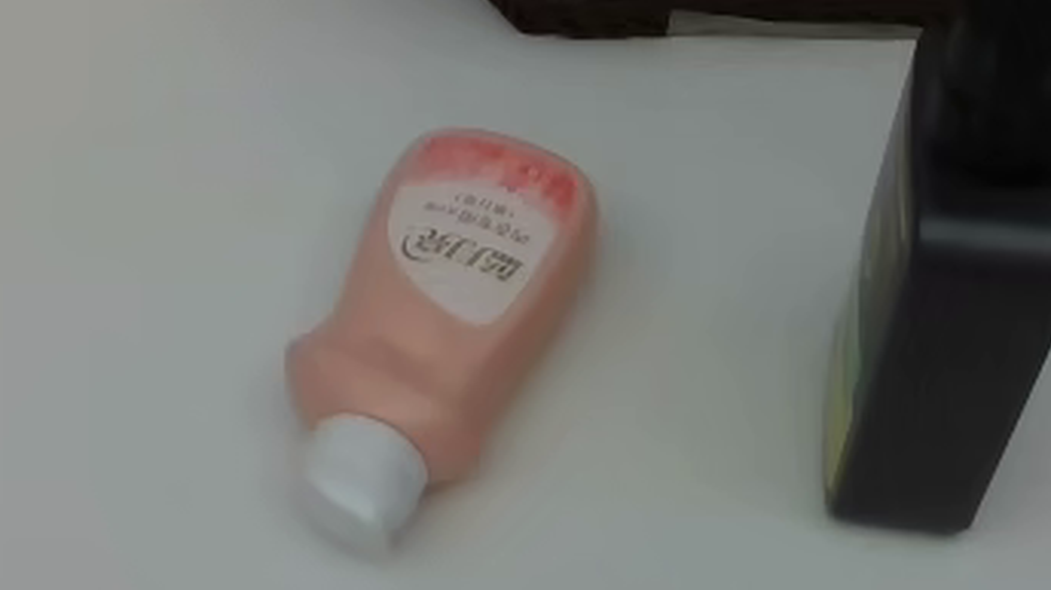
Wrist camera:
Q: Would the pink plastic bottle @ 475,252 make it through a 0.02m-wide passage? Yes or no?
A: No.
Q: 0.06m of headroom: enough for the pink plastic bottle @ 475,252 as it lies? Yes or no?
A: Yes.
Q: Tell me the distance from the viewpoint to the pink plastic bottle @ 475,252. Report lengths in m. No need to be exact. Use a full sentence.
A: From where the picture was taken, the pink plastic bottle @ 475,252 is about 0.44m away.
